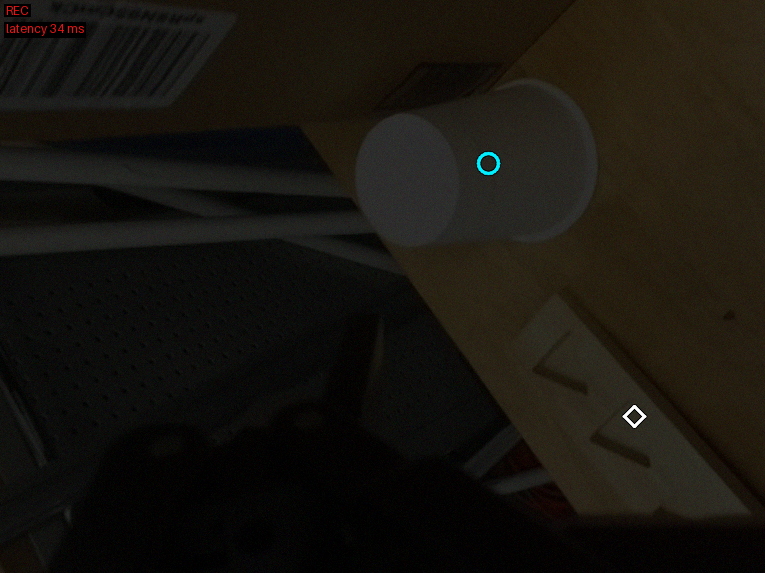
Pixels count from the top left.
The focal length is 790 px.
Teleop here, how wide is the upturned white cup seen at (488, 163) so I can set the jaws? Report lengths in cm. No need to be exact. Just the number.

7

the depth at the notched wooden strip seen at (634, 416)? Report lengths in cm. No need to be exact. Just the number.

42

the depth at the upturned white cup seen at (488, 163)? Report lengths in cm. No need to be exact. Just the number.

36

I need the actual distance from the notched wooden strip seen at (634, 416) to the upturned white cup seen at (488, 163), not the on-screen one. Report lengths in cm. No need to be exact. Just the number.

16

